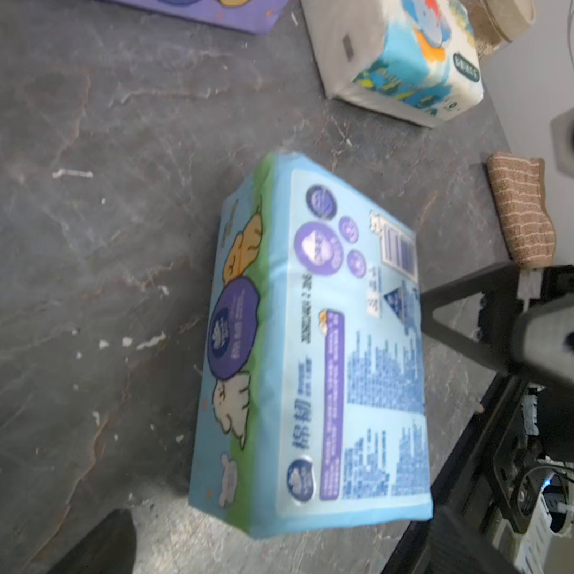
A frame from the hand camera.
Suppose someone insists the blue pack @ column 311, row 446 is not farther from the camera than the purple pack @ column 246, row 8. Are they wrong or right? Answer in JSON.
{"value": "right"}
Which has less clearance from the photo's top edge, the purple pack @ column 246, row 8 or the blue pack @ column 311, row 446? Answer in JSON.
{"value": "the purple pack"}
